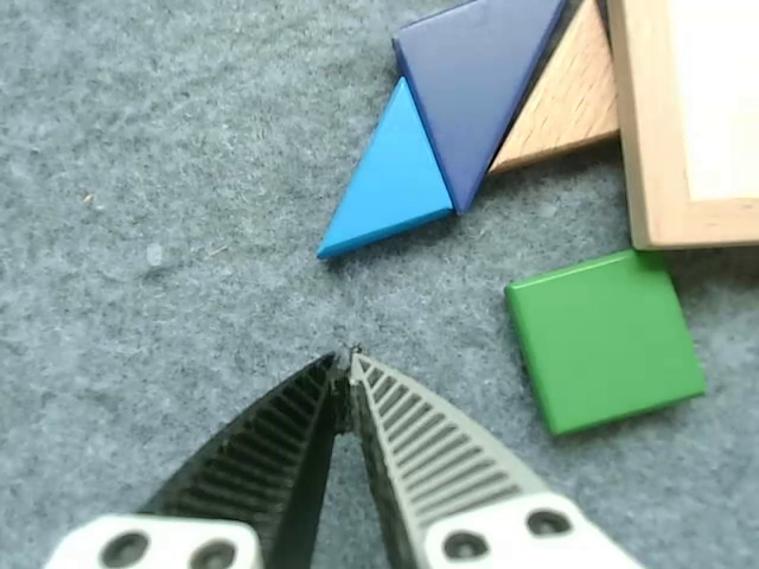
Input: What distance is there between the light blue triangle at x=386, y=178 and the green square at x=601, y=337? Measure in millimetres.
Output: Approximately 60 mm.
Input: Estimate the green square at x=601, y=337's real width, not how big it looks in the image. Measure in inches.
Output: Around 1.4 in across.
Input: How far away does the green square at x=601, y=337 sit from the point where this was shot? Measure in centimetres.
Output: Roughly 11.8 cm.
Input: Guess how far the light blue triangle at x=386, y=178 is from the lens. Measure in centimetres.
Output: 12.6 cm.
